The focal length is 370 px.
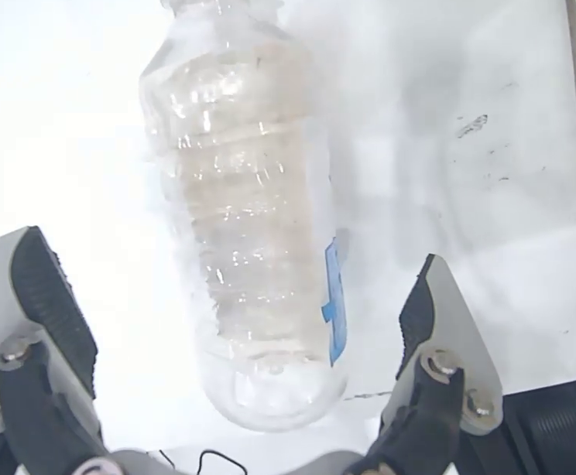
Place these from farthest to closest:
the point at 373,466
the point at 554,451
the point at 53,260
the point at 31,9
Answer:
the point at 554,451, the point at 31,9, the point at 53,260, the point at 373,466

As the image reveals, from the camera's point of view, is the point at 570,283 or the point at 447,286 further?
the point at 570,283

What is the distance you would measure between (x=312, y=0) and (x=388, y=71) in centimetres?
4.1

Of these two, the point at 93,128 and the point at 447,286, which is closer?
the point at 447,286

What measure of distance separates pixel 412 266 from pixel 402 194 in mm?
36

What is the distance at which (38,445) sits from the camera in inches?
2.39

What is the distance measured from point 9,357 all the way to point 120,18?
139 millimetres

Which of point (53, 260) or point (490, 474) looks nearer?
point (490, 474)

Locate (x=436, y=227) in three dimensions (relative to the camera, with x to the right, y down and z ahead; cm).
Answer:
(6.7, -0.5, 17.7)

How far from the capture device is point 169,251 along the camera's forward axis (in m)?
0.18

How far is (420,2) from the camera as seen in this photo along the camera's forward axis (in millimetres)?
144

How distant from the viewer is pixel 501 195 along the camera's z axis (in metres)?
0.17

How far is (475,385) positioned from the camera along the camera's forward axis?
9.2 centimetres

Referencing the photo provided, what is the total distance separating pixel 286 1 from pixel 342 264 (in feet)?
0.38

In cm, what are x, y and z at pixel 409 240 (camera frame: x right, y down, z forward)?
(5.6, 0.2, 18.0)

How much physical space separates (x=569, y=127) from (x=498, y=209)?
0.04 meters

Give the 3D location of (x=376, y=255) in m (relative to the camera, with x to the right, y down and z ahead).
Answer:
(0.042, 0.009, 0.183)

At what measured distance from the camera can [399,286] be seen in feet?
0.62

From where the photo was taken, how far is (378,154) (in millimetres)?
166

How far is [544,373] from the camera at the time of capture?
207 millimetres

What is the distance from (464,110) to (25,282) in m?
0.17

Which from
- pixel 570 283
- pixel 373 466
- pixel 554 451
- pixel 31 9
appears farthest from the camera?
pixel 554 451

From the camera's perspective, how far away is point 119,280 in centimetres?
19.1
